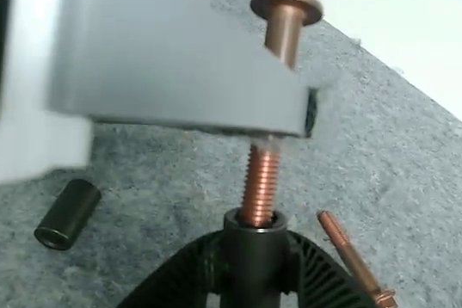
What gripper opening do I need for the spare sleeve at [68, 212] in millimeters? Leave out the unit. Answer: 18
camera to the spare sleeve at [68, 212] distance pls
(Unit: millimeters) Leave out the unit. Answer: 191
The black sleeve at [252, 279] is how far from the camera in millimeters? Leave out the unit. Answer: 114
